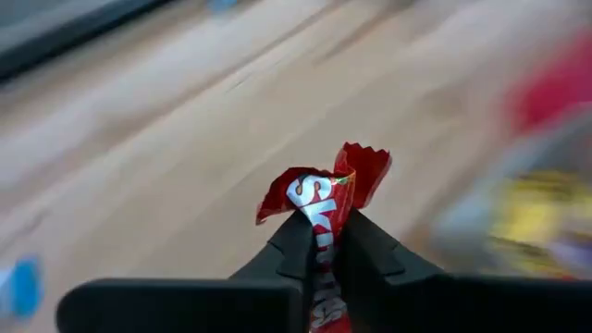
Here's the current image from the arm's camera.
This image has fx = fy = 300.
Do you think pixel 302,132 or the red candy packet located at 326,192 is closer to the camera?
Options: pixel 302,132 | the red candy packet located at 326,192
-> the red candy packet located at 326,192
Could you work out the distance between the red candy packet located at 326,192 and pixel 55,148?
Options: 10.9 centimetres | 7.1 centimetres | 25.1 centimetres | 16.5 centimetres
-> 25.1 centimetres
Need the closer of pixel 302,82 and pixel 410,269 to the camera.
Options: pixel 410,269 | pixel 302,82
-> pixel 410,269
